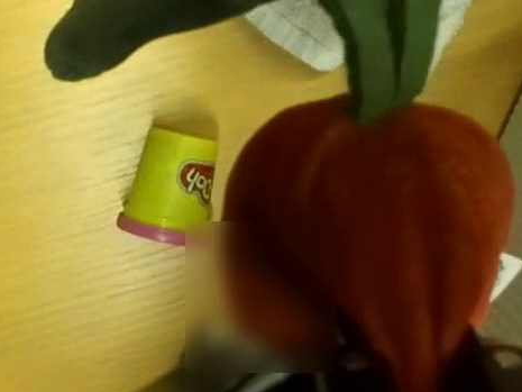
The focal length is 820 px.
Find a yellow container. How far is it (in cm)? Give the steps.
Position in the image: (171, 193)
Opposite edges: (157, 241), (187, 134)
Span in pixels = sqrt((187 - 157)**2 + (241 - 134)**2) = 111 px
Real span ~ 5.6 cm
Depth = focal length * real span / span in pixels = 820 * 5.6 / 111 = 41.4 cm
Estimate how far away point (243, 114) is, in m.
0.450
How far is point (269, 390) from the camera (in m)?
0.120
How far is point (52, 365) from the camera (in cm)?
48.0
